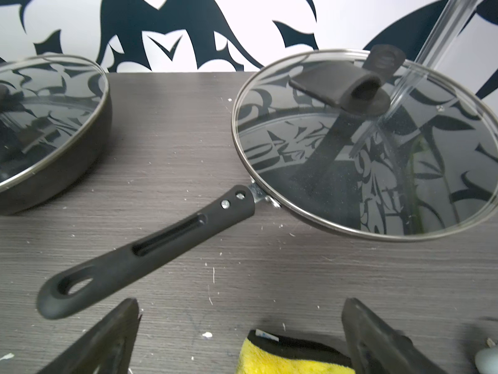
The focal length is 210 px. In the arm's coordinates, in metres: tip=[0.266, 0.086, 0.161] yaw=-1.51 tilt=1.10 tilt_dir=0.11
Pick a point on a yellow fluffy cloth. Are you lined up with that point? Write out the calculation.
Yellow fluffy cloth: at (286, 355)
Spot straight below the gripper: (259, 332)
Error right in the image ≈ 0.024 m
Error up in the image ≈ -0.016 m
Image right, in the arm's axes = (cos(yaw), sin(yaw)) = (cos(-1.51), sin(-1.51)) = (0.061, -0.998)
Image up, in the arm's axes = (-sin(yaw), cos(yaw)) = (0.998, 0.061)
Move = error right × image right + error up × image up = 0.024 × (0.061, -0.998) + (-0.016) × (0.998, 0.061) = (-0.015, -0.025) m
New position = tip + move = (0.266, 0.086) + (-0.015, -0.025) = (0.251, 0.061) m
Distance to move = √((-0.015)² + (-0.025)²) = 0.029 m
Lined up (within 0.02 m)? 0.029 ≥ 0.02, so no
